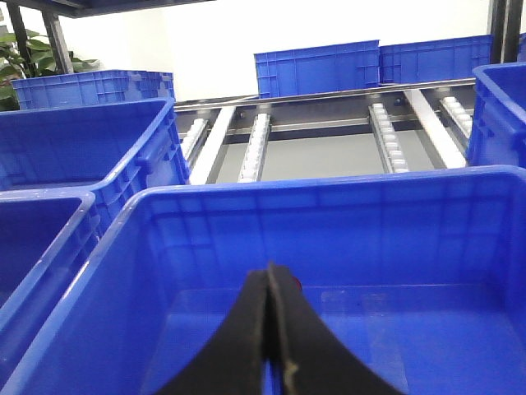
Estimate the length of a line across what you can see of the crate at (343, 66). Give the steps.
Physical span: about 39.1 cm
Opposite edges: (257, 77), (377, 63)
Span in pixels = sqrt((377 - 257)^2 + (77 - 63)^2) = 121 px
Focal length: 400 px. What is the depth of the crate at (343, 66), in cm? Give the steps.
Depth = focal length * physical span / span in pixels = 400 * 39.1 / 121 = 129.3 cm
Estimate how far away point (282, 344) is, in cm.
7.8
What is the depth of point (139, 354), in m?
0.43
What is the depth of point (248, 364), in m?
0.07
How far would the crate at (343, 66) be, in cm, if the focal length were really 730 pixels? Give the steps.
Depth = focal length * physical span / span in pixels = 730 * 39.1 / 121 = 235.9 cm
